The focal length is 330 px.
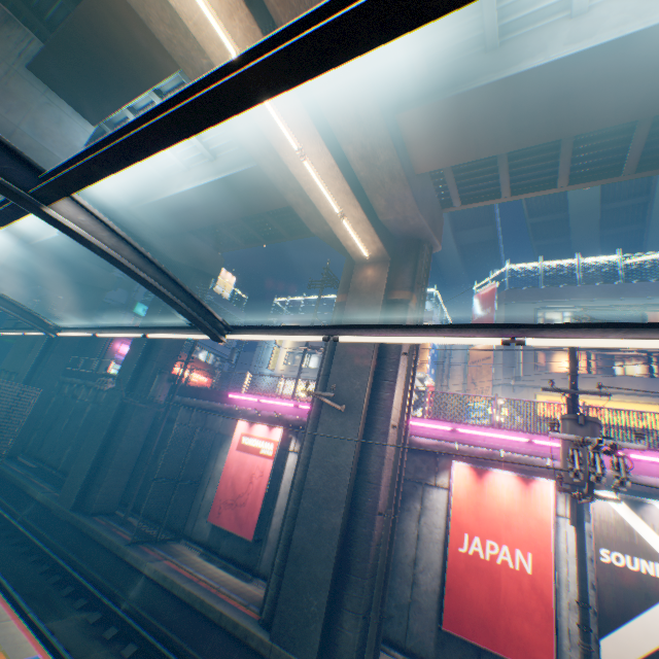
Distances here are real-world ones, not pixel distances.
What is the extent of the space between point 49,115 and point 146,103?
3.17 metres

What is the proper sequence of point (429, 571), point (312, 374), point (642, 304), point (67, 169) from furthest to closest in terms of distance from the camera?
point (312, 374), point (642, 304), point (429, 571), point (67, 169)

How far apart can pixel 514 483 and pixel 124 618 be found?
41.0ft

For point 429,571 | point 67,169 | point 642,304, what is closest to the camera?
point 67,169

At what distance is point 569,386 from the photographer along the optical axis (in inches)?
367

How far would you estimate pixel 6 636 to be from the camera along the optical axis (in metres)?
6.91

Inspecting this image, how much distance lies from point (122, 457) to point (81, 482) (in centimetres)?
191

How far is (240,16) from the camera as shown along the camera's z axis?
6.54m

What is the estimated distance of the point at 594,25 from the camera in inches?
280

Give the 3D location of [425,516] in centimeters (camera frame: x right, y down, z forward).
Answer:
(319, 619, 1091)

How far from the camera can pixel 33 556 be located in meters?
12.9

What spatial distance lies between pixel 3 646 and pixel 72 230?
878cm

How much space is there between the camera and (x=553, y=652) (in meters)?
7.89

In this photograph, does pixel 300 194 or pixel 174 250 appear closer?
pixel 300 194

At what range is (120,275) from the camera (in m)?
34.6

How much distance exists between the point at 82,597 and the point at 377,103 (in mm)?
17401

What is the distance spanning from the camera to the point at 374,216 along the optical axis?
11.5 metres

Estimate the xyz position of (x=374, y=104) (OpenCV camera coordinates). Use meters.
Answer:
(1.11, -5.56, 8.14)

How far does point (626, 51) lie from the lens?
685cm

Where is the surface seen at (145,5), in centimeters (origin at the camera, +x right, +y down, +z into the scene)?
(-406, -715, 728)

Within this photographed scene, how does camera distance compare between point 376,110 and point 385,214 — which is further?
point 385,214

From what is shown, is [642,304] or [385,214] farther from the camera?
[642,304]

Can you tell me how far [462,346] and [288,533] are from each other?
24.3m
